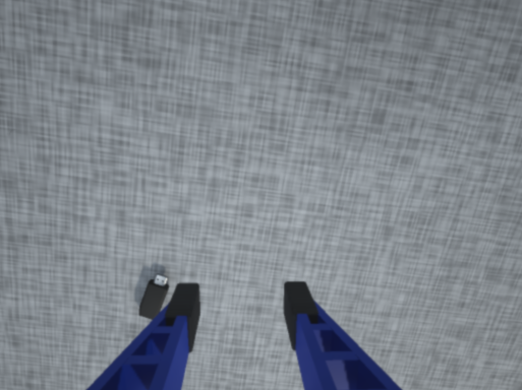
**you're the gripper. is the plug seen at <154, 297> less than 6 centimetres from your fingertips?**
no

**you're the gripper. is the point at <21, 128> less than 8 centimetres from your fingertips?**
no

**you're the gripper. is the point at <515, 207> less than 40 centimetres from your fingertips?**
yes

